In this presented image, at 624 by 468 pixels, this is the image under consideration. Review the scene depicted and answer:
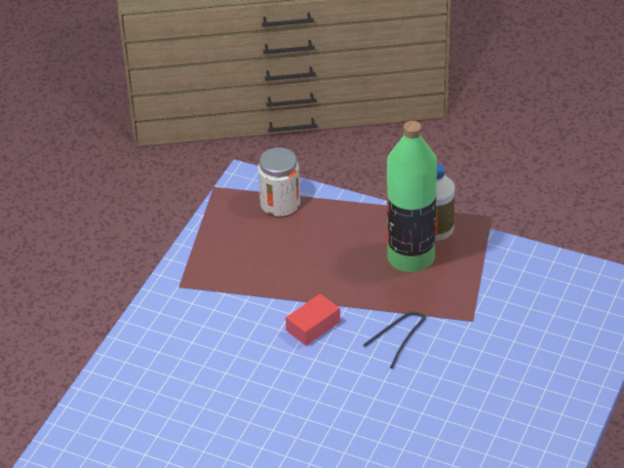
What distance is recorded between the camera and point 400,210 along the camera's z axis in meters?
3.30

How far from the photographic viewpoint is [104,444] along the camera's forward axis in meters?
3.12

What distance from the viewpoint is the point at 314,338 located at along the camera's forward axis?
327.9cm

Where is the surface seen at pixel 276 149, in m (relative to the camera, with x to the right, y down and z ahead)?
(-0.067, -0.159, 3.488)

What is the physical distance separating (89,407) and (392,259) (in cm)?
62.9

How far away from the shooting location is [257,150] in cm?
495.7

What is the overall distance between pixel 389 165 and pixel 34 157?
191.7 centimetres

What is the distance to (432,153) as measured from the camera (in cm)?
326.3

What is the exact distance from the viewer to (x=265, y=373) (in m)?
3.23

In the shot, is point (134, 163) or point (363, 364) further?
point (134, 163)

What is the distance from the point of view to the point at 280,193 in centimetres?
347.5

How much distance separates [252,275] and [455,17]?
215.5 cm

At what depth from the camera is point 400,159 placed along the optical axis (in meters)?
3.24

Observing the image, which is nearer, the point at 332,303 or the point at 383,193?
the point at 332,303

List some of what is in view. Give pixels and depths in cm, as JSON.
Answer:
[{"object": "block", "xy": [313, 319], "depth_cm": 327.0}]

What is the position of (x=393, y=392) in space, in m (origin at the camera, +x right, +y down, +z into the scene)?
(0.140, 0.273, 3.185)

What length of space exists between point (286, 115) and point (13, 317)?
948 millimetres

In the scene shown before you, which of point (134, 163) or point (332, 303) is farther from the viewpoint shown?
point (134, 163)
